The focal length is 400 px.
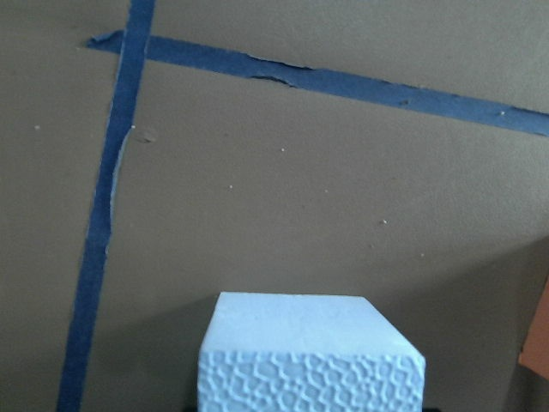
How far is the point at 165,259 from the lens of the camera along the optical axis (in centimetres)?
16.1

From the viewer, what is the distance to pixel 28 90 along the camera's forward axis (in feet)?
0.52

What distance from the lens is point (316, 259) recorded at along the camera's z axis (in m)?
0.16

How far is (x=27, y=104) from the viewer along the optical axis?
0.515 ft

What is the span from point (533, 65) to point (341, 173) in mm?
93

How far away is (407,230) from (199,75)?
10.6cm

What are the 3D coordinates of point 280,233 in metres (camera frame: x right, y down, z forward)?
(0.002, 0.012, 0.163)

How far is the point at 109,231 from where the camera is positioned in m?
0.16

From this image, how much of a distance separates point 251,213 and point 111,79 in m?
0.08

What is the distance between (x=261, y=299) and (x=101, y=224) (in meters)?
0.07

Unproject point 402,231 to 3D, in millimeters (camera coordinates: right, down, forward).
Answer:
(53, 11, 165)

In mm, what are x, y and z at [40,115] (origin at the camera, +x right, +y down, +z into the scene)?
(-93, -35, 157)

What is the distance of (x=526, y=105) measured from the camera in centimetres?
16.6

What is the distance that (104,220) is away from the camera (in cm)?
15.9

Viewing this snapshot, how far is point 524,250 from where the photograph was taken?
6.57 inches

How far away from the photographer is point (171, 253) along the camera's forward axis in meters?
0.16

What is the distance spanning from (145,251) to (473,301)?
0.450 ft

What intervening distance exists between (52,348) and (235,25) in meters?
0.15
